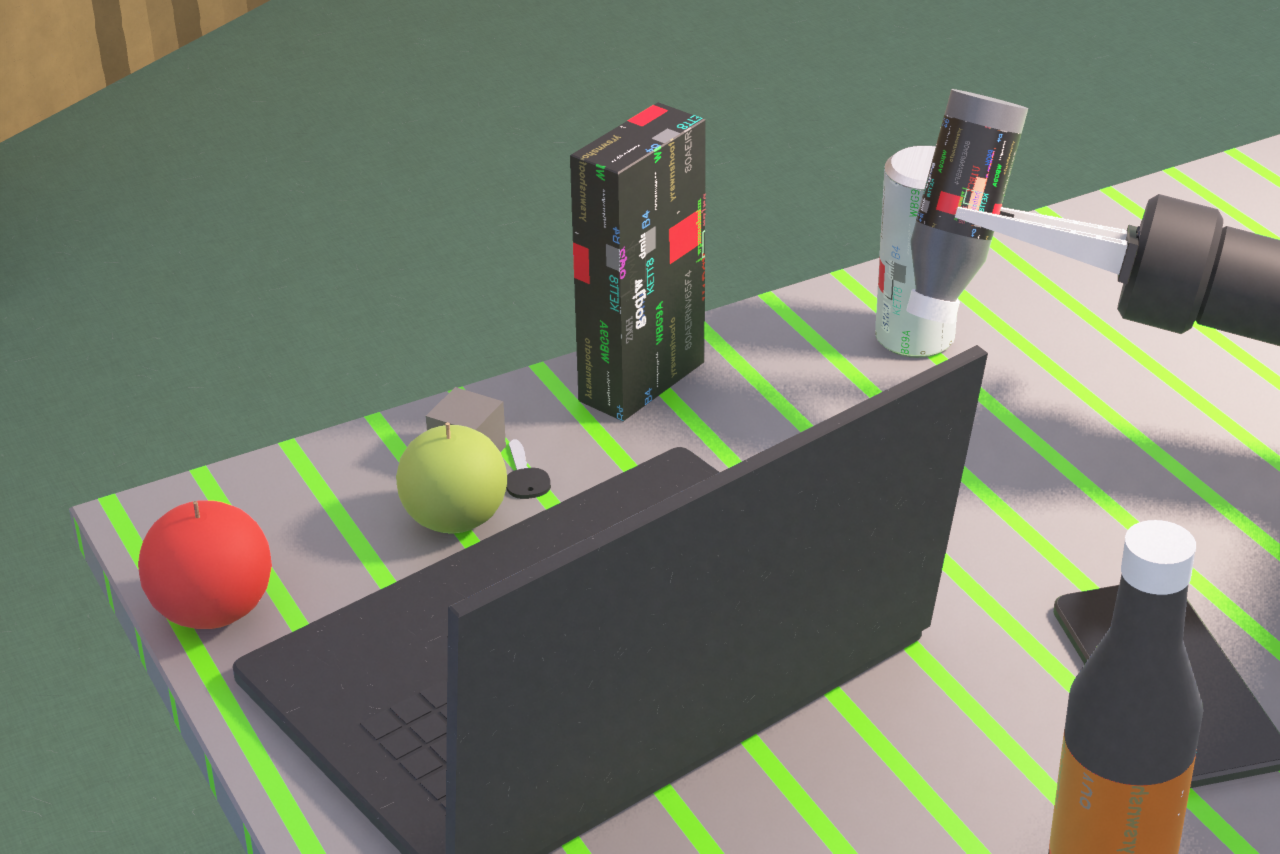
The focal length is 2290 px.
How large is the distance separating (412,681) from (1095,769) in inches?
15.40

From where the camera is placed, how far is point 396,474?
4.447 feet

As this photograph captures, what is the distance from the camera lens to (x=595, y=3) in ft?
13.595

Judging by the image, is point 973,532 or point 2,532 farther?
point 2,532

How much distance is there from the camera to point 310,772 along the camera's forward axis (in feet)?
3.950

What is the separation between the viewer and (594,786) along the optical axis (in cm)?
114.4

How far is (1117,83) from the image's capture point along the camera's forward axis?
3866 millimetres

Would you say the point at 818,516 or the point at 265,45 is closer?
the point at 818,516

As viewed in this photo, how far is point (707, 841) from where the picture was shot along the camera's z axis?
116.0 cm

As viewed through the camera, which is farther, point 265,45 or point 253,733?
point 265,45

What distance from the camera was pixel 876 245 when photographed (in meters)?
3.450

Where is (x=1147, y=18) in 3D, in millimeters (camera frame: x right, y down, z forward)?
(902, -726, 4066)

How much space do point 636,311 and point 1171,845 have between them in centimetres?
51.2

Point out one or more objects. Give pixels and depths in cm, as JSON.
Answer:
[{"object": "key", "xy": [525, 476], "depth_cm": 140.7}, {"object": "laptop", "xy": [628, 628], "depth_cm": 108.1}]

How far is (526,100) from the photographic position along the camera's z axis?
12.607 feet

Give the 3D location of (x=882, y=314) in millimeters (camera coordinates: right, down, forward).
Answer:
(160, -74, 1505)

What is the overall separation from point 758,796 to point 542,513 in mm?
255

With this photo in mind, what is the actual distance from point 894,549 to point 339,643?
1.026 feet
